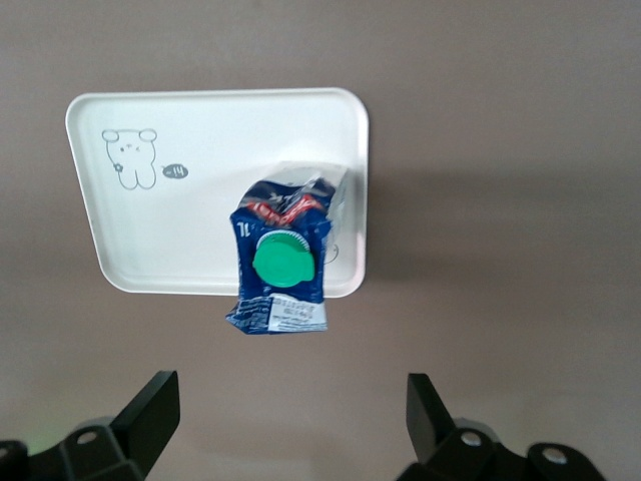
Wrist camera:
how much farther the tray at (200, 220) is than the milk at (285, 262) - 6.9 in
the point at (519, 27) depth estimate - 13.4 in
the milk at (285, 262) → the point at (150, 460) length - 5.9 in
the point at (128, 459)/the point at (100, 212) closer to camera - the point at (128, 459)
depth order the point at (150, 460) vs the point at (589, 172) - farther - the point at (589, 172)
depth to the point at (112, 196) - 17.0 in
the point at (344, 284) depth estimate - 17.1 in
